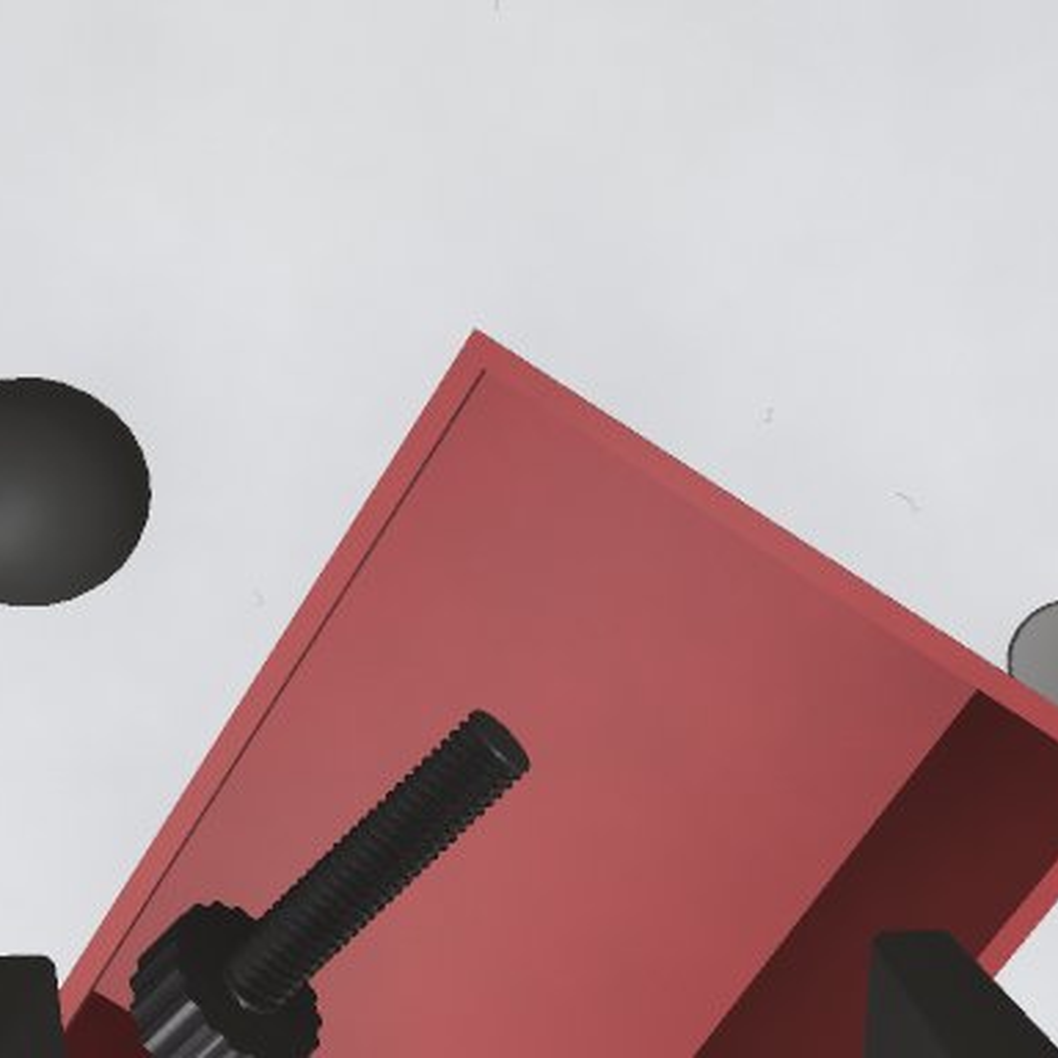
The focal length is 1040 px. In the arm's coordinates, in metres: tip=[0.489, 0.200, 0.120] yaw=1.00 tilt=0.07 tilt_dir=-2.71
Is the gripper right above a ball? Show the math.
Ball: pixel (26, 491)
Where the gripper would land: (492, 651)
Gap right in the image ≈ -0.077 m
Gap up in the image ≈ 0.040 m
Image right, in the arm's axes = (cos(yaw), sin(yaw)) = (cos(1.00), sin(1.00)) = (0.540, 0.841)
Image up, in the arm's axes = (-sin(yaw), cos(yaw)) = (-0.841, 0.540)
Move = gap right × image right + gap up × image up = -0.077 × (0.540, 0.841) + 0.040 × (-0.841, 0.540) = (-0.075, -0.043) m
New position = tip + move = (0.489, 0.200) + (-0.075, -0.043) = (0.414, 0.157) m
Distance to move = √((-0.075)² + (-0.043)²) = 0.086 m
Lined up (within 0.02 m)? 0.086 ≥ 0.02, so no
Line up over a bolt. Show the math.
Bolt: pixel (254, 973)
Where the gripper would land: (492, 651)
Gap right in the image ≈ -0.046 m
Gap up in the image ≈ -0.057 m
Image right, in the arm's axes = (cos(yaw), sin(yaw)) = (cos(1.00), sin(1.00)) = (0.540, 0.841)
Image up, in the arm's axes = (-sin(yaw), cos(yaw)) = (-0.841, 0.540)
Move = gap right × image right + gap up × image up = -0.046 × (0.540, 0.841) + (-0.057) × (-0.841, 0.540) = (0.023, -0.069) m
New position = tip + move = (0.489, 0.200) + (0.023, -0.069) = (0.512, 0.131) m
Distance to move = √(0.023² + (-0.069)²) = 0.073 m
Lined up before the move (within 0.02 m)? 0.073 ≥ 0.02, so no
